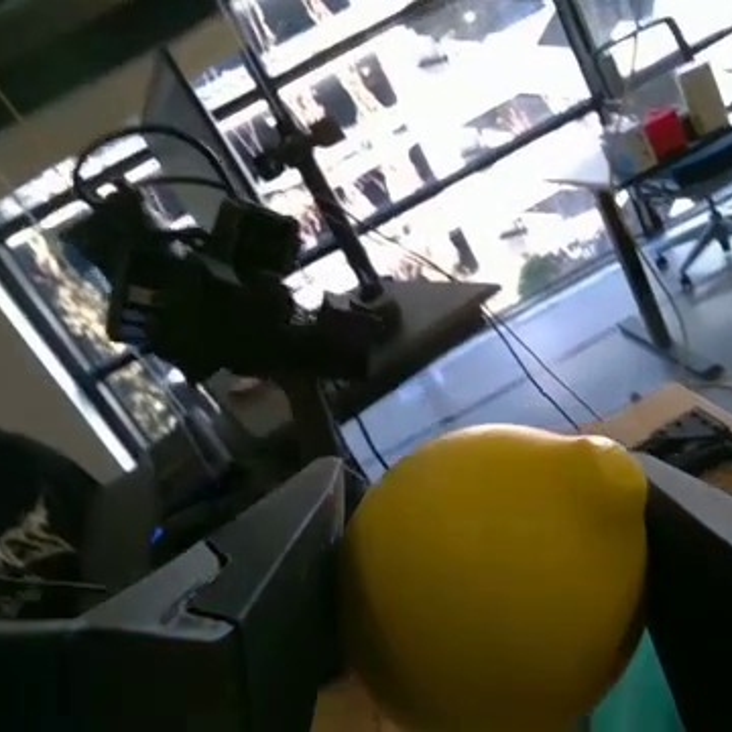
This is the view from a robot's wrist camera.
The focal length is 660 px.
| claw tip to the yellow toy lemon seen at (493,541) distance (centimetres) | 3.1 |
